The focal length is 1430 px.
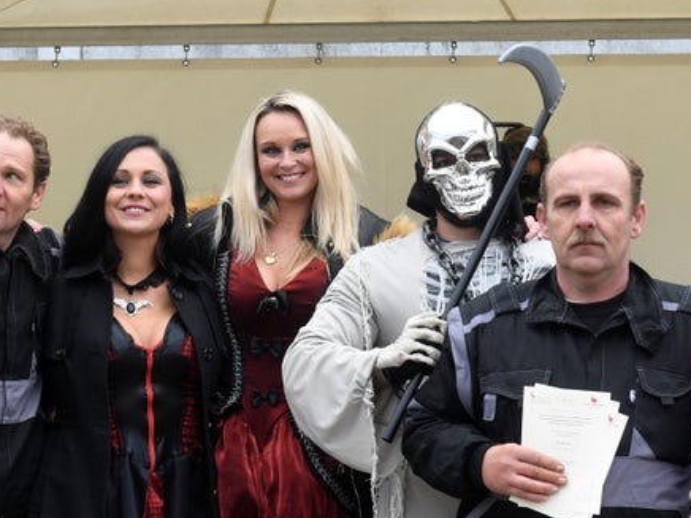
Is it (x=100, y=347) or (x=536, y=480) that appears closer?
(x=536, y=480)

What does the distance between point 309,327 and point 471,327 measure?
20.0 inches

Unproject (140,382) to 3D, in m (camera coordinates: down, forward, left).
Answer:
(0.30, 3.43, 0.50)

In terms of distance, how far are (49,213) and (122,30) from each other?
0.85 meters

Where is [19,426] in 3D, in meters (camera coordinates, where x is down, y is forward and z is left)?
(0.40, 3.33, 0.77)

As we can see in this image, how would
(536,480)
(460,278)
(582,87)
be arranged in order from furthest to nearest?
(582,87) → (460,278) → (536,480)

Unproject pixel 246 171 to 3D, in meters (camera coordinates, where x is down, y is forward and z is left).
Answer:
(-0.24, 3.89, 0.27)

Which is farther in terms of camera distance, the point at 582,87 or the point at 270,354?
the point at 582,87

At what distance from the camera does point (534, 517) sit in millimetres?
2743

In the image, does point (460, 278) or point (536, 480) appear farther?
point (460, 278)

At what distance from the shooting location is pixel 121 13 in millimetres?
5906

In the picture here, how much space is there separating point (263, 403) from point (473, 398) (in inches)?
35.9

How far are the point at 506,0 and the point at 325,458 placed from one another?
2751mm

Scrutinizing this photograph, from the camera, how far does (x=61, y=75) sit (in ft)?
19.9

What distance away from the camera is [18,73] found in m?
6.07

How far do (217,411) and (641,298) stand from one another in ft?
4.10

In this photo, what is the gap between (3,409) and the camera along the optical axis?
3.29 m

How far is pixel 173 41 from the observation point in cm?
603

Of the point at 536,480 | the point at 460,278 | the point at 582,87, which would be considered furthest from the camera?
the point at 582,87

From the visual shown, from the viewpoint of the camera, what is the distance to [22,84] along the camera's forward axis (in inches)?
239

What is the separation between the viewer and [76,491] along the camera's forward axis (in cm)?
335

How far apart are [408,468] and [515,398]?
2.06ft

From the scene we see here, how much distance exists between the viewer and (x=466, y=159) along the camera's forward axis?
3.40m
